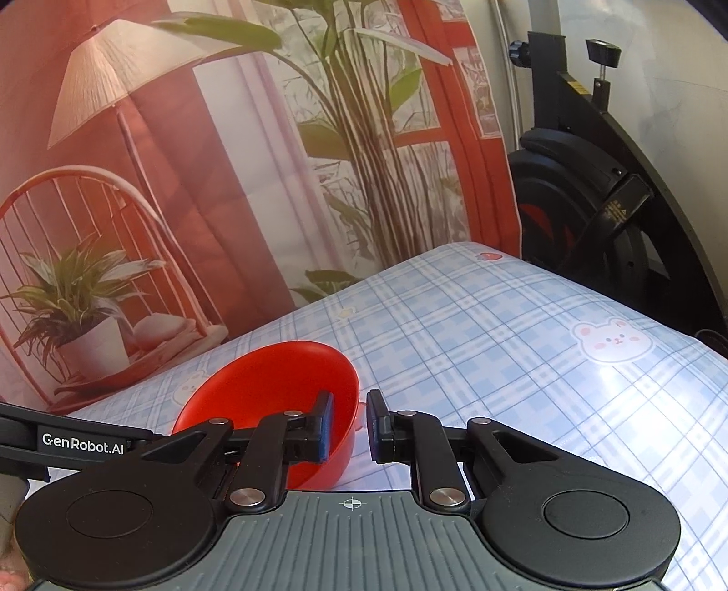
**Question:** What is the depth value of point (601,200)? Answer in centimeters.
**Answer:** 39.1 cm

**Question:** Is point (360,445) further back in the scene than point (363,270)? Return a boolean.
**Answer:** false

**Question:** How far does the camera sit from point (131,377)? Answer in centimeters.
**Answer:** 46.3 cm

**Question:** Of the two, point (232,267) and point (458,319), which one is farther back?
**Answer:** point (232,267)

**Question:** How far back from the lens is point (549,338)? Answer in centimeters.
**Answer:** 20.8 cm

